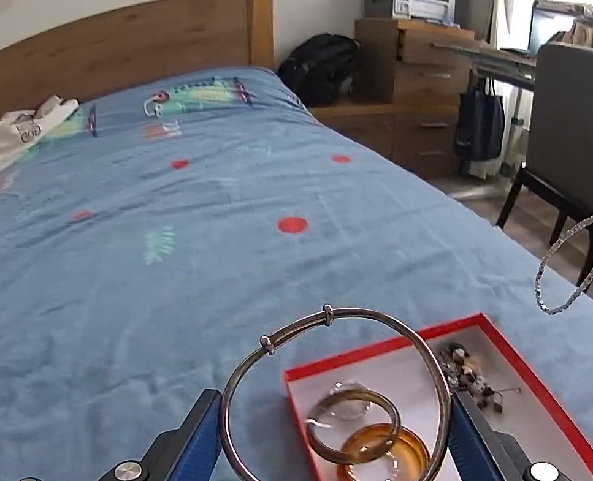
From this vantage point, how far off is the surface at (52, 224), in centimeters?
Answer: 62.3 centimeters.
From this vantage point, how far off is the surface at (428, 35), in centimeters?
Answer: 147.1 centimeters.
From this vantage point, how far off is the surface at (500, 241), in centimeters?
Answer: 52.4 centimeters.
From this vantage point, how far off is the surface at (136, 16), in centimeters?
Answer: 137.3 centimeters.
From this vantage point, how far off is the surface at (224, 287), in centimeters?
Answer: 44.5 centimeters.
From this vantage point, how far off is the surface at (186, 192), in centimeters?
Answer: 68.9 centimeters.
